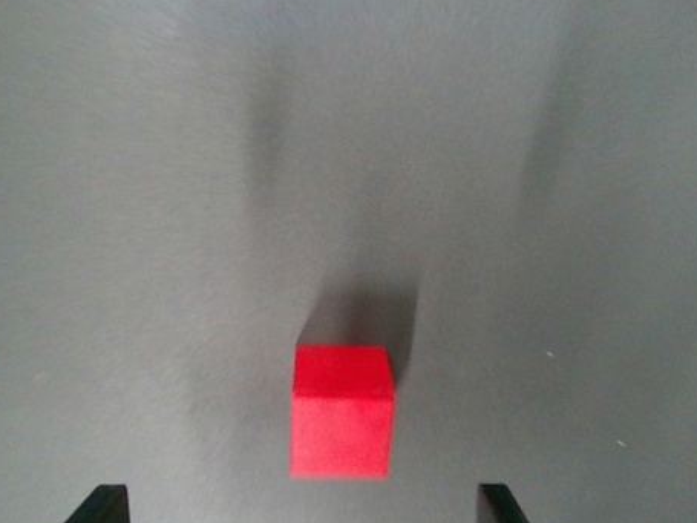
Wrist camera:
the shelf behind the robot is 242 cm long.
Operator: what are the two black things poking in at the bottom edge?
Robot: the gripper's fingertips
Operator: Does the red cube near (342, 410) lie beyond 0.4 m of the camera?
Robot: no
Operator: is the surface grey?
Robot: yes, it's grey
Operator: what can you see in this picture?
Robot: a red cube on a plain grey surface, with two black gripper tips at the bottom edge.
Operator: If you stretched a string from the surface at (417, 436) straight to the red cube near (342, 410), how long would it be? Use a full sentence.
Robot: A straight line from the surface at (417, 436) to the red cube near (342, 410) would be 0.064 m long.
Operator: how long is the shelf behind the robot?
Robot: 242 cm
